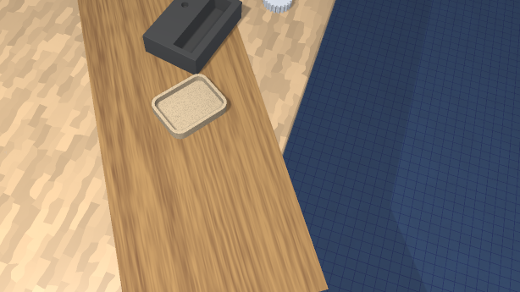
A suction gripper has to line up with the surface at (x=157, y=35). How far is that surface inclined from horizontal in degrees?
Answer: 0
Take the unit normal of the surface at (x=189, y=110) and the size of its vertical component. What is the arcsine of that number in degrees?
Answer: 90
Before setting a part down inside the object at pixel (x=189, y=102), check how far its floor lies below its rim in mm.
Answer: 9
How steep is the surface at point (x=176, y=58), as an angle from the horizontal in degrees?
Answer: 90
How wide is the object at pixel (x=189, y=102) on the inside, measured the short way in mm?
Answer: 54
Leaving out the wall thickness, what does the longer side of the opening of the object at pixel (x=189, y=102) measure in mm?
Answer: 70
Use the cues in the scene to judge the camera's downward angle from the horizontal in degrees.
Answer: 61
